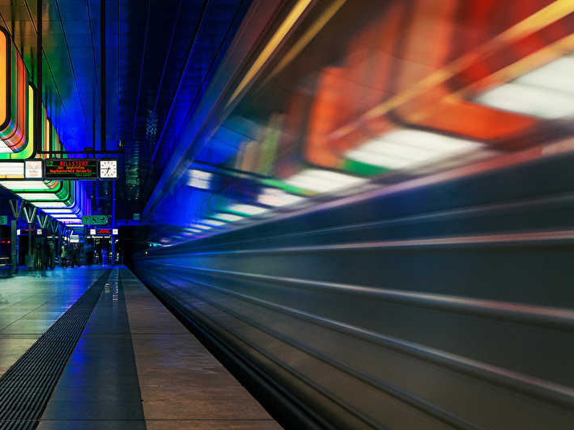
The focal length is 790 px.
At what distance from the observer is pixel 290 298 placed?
170 inches

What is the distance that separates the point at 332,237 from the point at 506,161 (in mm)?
1525

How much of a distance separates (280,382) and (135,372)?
53.4 inches

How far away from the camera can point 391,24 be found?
8.99ft

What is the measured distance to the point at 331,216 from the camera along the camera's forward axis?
3.50m

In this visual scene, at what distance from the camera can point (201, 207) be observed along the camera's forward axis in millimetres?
8687

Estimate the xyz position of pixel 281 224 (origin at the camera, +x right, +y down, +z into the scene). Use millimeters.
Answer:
(-42, 49, 4545)

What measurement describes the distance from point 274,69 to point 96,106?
792 inches

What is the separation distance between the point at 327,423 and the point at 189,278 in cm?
710

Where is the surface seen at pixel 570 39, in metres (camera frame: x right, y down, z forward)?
(0.58, -0.37, 1.72)

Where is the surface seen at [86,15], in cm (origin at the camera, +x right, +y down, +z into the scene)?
(-387, -386, 1464)

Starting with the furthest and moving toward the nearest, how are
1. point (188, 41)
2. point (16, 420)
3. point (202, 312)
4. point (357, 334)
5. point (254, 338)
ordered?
point (188, 41), point (202, 312), point (254, 338), point (16, 420), point (357, 334)

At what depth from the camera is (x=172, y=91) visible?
21.8 meters

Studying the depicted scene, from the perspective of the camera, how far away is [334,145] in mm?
3467

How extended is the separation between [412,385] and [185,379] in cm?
299

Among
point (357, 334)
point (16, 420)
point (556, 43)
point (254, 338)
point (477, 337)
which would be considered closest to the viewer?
point (556, 43)

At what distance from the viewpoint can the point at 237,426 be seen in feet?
12.6

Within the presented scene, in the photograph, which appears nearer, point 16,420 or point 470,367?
point 470,367

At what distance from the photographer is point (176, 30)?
16.0 m

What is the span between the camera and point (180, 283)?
40.1 feet

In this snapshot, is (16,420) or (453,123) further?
(16,420)

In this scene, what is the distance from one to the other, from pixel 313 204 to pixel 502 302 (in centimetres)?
187

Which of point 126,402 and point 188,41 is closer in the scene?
point 126,402
